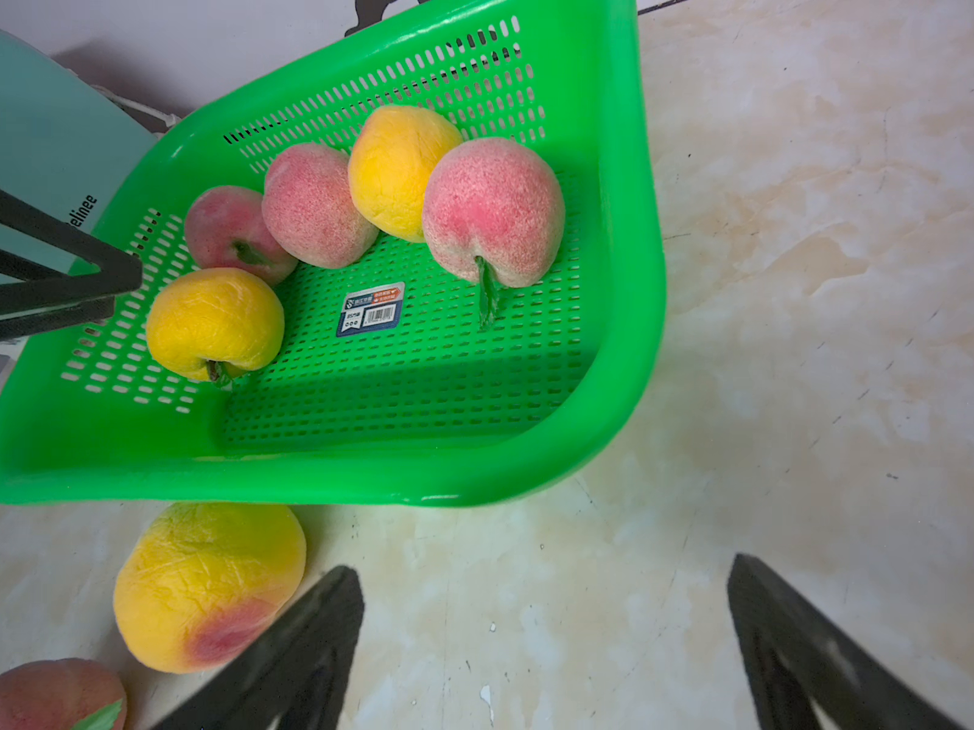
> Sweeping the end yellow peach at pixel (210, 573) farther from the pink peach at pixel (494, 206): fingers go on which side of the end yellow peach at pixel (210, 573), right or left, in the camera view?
right
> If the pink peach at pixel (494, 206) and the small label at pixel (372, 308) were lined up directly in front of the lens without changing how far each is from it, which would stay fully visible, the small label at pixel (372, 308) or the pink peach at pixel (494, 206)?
the pink peach
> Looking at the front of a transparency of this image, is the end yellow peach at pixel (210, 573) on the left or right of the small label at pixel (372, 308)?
left
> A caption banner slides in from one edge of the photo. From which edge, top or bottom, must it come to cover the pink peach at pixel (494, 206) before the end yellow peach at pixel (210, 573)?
top
